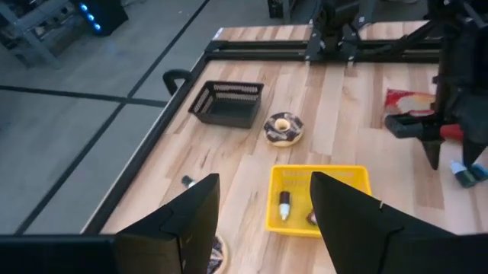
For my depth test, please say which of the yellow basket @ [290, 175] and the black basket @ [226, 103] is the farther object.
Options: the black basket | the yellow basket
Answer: the black basket
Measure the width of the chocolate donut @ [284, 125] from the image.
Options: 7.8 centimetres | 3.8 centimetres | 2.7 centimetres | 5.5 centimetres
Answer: 7.8 centimetres
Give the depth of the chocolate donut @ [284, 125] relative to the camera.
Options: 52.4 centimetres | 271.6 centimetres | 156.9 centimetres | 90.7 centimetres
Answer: 52.4 centimetres
